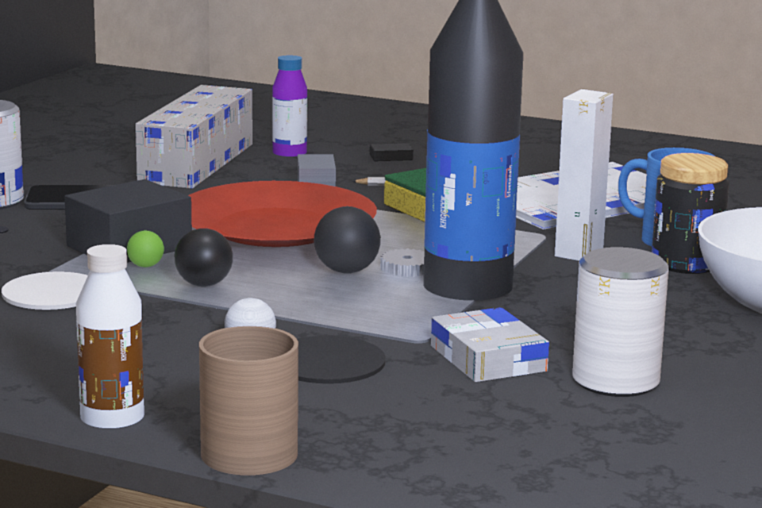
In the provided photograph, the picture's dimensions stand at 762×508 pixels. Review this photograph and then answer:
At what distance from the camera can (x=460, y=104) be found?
1582 millimetres

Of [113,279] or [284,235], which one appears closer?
[113,279]

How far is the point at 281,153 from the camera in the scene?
2.133 meters

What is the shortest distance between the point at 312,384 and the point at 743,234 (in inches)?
20.16

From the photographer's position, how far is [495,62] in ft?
5.150

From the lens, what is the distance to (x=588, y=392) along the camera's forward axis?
1440mm

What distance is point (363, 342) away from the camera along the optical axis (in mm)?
1528

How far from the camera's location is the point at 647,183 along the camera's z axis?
1813mm

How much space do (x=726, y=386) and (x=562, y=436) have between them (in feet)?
0.612

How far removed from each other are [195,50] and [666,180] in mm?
3660

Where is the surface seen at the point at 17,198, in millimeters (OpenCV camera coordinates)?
(-405, -62, 1908)

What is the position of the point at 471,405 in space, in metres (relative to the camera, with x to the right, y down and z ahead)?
(0.075, 0.124, 1.410)

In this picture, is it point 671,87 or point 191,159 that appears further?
point 671,87

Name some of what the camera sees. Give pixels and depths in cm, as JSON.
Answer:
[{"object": "mug", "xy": [248, 399], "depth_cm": 125.9}, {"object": "jar", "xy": [686, 207], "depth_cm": 170.8}]

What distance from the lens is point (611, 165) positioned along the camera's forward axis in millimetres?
2084

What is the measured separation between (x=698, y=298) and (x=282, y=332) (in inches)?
20.64

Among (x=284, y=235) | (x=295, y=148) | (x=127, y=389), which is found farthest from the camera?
(x=295, y=148)

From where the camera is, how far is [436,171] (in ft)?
5.310
